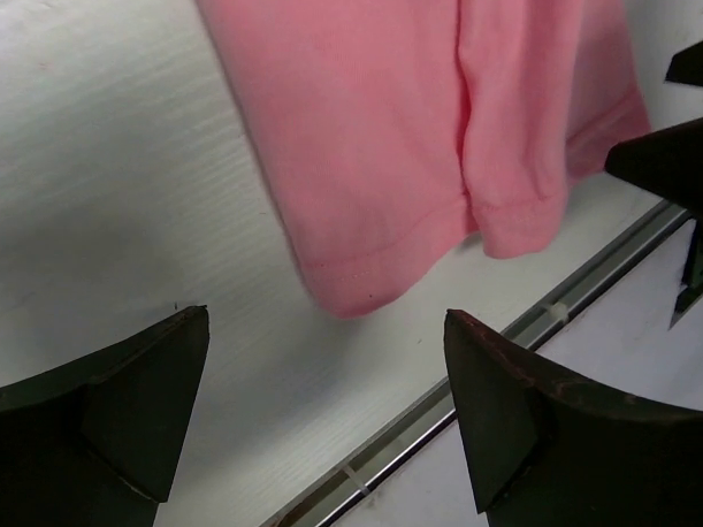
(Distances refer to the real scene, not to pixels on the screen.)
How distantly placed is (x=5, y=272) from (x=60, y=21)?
6.7 cm

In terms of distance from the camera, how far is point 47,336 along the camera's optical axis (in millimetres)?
132

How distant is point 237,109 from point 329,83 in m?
0.031

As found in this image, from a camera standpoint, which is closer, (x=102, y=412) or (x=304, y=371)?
(x=102, y=412)

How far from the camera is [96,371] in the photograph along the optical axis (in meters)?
0.090

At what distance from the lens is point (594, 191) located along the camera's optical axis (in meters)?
0.254

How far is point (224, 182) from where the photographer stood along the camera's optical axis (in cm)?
14.3

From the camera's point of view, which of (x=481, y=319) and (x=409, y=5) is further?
(x=481, y=319)

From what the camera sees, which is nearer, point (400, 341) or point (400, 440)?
point (400, 341)

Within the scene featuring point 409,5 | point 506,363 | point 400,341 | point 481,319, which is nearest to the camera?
point 506,363

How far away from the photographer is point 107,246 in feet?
0.432

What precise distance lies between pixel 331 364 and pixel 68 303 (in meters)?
0.106

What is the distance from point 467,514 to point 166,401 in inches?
11.09

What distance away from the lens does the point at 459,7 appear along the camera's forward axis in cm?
16.1

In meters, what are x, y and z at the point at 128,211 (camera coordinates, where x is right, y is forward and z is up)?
(-0.066, 0.131, 0.015)

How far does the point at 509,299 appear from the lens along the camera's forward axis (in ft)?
0.821

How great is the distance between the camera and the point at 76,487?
77 millimetres

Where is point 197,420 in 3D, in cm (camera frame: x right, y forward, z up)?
(-5.9, 17.1, -6.1)

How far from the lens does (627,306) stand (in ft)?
1.058

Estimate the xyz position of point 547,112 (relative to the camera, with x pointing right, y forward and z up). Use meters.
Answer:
(0.077, 0.179, 0.059)

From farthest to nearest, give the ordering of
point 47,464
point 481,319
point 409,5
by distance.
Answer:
point 481,319
point 409,5
point 47,464

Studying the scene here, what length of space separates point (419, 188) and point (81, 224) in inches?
4.71

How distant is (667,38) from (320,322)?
231 millimetres
